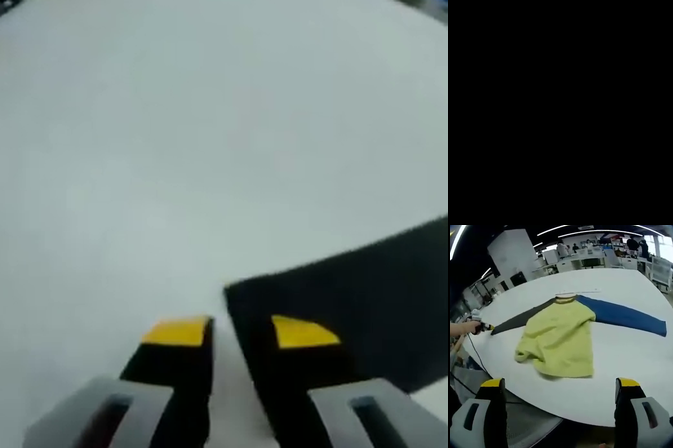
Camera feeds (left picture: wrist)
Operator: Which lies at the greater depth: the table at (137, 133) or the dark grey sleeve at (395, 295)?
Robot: The table
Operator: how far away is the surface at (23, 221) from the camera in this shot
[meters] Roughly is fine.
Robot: Roughly 0.15m
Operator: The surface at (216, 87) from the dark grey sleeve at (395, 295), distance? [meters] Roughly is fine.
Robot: Roughly 0.21m
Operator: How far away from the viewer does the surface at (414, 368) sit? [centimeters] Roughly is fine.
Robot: Roughly 11cm
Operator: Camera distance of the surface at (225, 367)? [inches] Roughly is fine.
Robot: Roughly 5in
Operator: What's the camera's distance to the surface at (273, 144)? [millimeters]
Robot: Roughly 182mm
